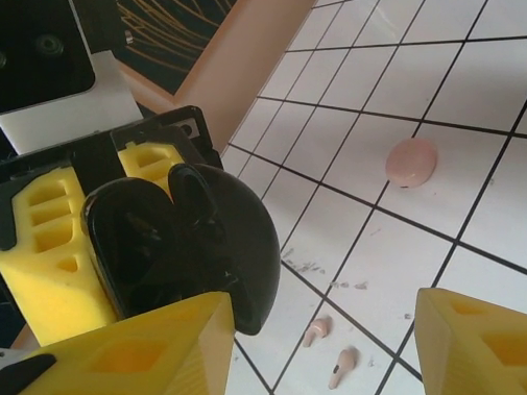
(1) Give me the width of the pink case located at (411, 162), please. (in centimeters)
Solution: approx. 4.9 cm
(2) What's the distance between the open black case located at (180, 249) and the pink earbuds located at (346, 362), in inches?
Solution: approx. 10.7 in
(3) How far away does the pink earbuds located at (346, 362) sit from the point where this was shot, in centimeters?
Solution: approx. 33.8 cm
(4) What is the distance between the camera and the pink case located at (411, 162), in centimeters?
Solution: approx. 38.1 cm
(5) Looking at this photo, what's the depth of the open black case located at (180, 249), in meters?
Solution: approx. 0.114 m
